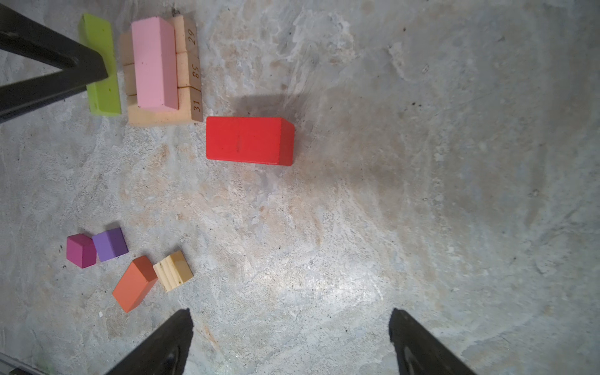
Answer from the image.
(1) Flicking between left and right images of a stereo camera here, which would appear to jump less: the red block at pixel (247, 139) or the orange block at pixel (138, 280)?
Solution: the orange block
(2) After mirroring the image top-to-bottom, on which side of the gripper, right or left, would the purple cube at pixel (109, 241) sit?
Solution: left
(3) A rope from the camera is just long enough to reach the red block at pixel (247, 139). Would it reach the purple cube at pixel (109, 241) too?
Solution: no
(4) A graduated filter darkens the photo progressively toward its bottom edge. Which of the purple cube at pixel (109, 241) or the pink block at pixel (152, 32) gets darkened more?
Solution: the purple cube
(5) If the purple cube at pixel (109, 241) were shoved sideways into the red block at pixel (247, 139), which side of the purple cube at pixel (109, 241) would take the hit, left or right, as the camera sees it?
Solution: right
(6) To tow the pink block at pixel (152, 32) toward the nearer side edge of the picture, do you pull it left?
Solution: yes
